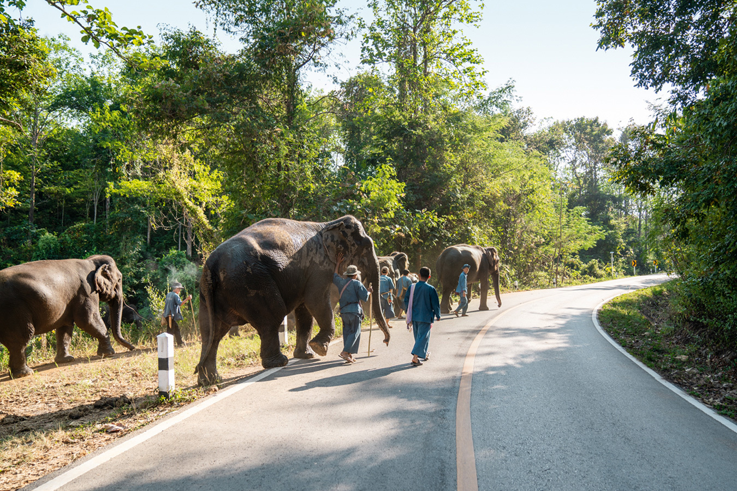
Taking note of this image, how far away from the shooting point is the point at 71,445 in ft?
15.7

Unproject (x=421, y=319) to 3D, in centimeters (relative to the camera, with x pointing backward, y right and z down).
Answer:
(-841, 97, 138)

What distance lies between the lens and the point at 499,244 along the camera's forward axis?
3086cm

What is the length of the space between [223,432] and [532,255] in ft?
118

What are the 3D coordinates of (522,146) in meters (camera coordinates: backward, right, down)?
(-41.06, 13.91, -8.94)

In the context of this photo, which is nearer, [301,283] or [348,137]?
[301,283]

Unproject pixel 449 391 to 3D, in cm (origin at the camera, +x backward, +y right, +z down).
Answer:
(-640, 114, 205)

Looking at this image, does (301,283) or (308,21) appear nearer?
(301,283)

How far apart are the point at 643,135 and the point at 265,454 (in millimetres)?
9845

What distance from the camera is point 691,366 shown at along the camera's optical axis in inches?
362

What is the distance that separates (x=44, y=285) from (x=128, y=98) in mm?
6485

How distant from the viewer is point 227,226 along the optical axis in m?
15.5

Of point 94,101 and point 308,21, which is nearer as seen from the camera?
point 308,21

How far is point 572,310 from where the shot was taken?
18547 mm

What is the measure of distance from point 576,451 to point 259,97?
13851mm

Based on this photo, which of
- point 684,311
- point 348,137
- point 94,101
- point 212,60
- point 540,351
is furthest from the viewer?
point 94,101

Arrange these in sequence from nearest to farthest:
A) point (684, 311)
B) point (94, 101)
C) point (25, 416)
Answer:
point (25, 416) < point (684, 311) < point (94, 101)

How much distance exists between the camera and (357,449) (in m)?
4.32

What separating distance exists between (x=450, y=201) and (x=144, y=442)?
22.4 metres

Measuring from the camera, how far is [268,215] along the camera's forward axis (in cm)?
1486

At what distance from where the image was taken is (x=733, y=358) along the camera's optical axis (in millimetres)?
8891

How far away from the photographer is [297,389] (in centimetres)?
649

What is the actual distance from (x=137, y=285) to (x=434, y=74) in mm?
22579
